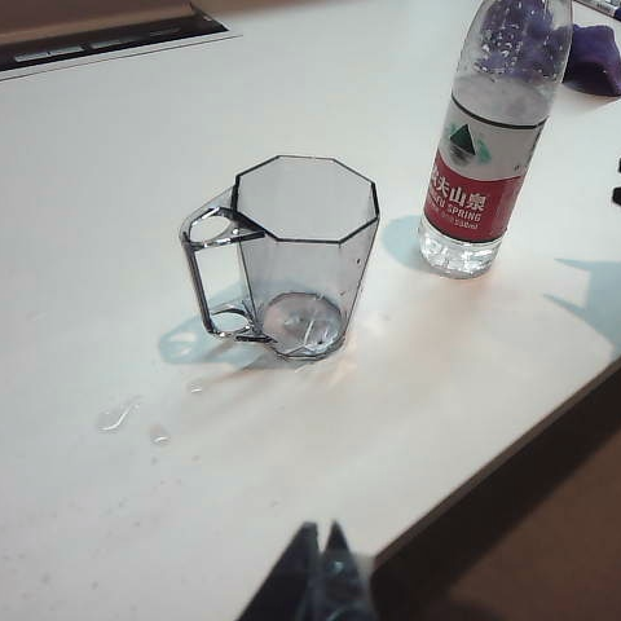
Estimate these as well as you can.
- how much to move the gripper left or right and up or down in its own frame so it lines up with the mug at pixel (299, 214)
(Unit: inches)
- Move the gripper 1.6 in to the left and 1.6 in down.
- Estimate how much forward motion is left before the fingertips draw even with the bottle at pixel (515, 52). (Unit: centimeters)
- The bottle at pixel (515, 52): 28.8 cm.
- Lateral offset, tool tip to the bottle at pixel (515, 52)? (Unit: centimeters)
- Just about 8.1 cm to the right.
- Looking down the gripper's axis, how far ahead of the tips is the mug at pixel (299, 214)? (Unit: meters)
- I'd say 0.274 m.
